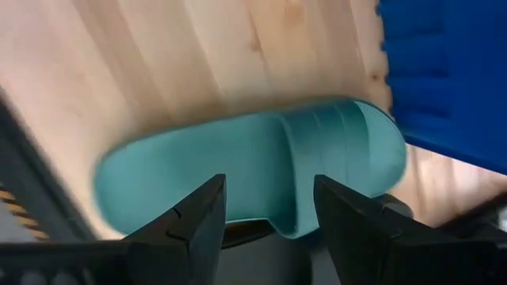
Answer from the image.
fingertip-to-dark green slide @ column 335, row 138 lateral offset - 5cm right
forward reach from the jaw tips to the dark green slide - 8cm
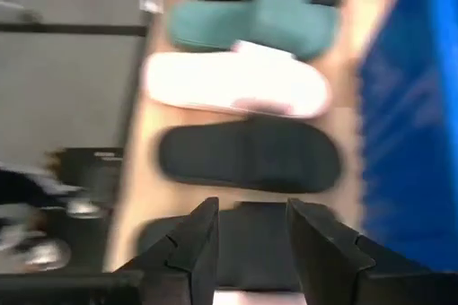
fingertip-to-dark green slide @ column 288, row 25 lateral offset - 7cm right
forward reach from the jaw tips to the black rubber slide @ column 270, row 153 - 25cm
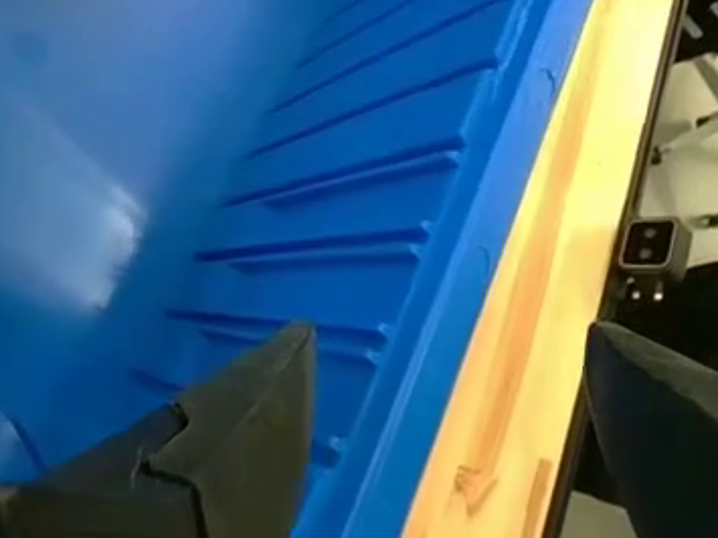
fingertip-to-blue bin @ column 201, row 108 lateral offset - 11cm left
forward reach from the jaw tips to the blue bin - 25cm
